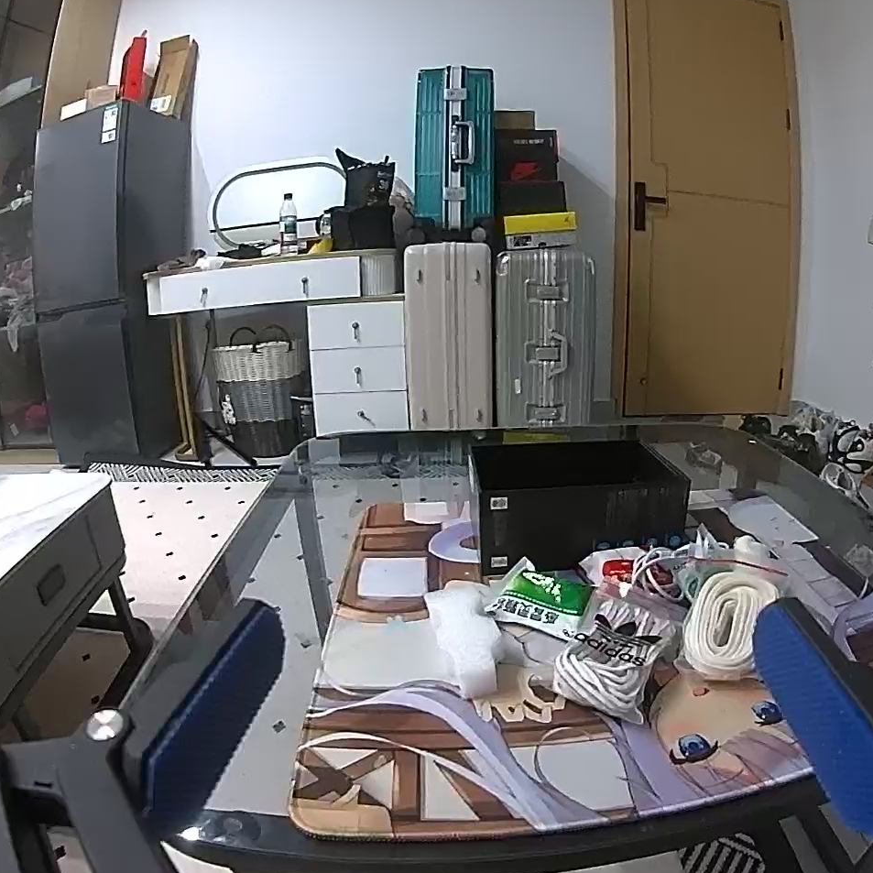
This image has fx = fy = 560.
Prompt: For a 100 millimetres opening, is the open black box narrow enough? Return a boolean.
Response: false

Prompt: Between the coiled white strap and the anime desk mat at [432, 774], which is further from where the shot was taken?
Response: the coiled white strap

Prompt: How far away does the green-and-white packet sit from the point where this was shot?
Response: ~391 millimetres

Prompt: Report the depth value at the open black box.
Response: ~427 millimetres

